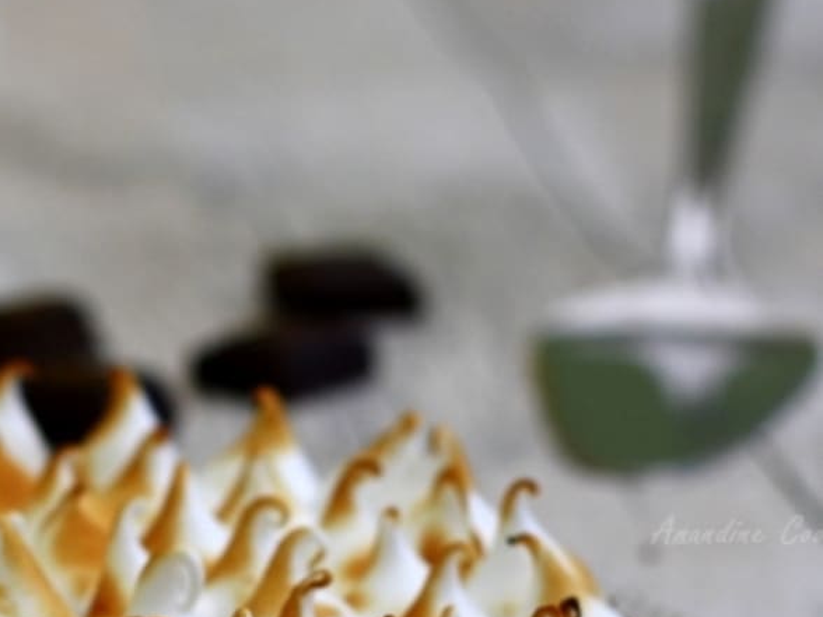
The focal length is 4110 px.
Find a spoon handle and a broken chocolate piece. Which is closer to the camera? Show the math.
Spoon handle: at (715, 80), depth ≈ 101.2 cm
Broken chocolate piece: at (284, 358), depth ≈ 91.8 cm
Compare the depths: 91.8 < 101.2
Closer: broken chocolate piece
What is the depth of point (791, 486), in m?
0.874
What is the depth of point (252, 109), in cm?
116.3
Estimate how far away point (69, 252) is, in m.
1.044
